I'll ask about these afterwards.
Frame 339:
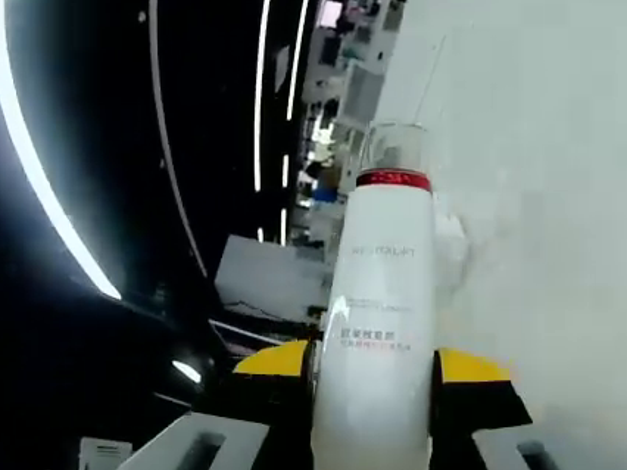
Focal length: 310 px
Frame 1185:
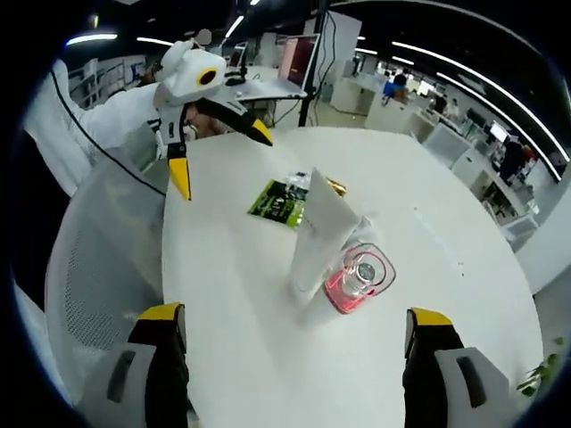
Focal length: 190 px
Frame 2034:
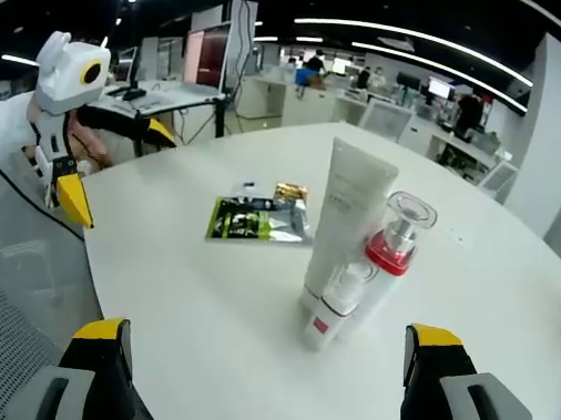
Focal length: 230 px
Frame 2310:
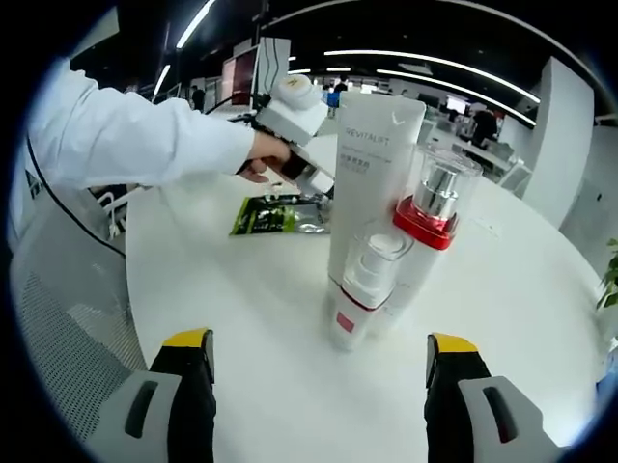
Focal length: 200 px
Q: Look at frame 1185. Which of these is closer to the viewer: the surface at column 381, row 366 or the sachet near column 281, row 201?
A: surface at column 381, row 366
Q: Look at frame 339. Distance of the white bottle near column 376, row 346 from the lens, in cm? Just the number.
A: 9.0
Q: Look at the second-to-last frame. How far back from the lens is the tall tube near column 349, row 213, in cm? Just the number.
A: 17.8
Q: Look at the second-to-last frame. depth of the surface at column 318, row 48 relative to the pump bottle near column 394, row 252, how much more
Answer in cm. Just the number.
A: 428.4
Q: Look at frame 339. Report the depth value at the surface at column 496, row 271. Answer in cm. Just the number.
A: 16.3
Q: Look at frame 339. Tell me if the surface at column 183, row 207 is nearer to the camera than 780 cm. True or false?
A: True
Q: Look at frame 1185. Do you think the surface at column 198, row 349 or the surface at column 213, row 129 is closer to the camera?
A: surface at column 198, row 349
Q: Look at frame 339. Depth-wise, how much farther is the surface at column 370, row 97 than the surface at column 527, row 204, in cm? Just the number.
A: 163.1
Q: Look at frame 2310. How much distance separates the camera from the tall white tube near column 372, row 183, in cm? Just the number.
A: 11.7
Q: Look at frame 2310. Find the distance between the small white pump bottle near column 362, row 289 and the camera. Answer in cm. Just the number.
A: 10.7
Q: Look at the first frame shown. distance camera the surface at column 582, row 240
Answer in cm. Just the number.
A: 9.4
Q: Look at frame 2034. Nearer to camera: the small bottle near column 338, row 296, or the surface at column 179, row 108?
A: small bottle near column 338, row 296
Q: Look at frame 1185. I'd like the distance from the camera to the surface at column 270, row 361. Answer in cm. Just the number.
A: 19.9
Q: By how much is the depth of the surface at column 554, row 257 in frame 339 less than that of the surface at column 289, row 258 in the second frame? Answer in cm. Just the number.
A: 19.4
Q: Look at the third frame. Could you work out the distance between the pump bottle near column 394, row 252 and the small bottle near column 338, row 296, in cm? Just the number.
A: 5.3
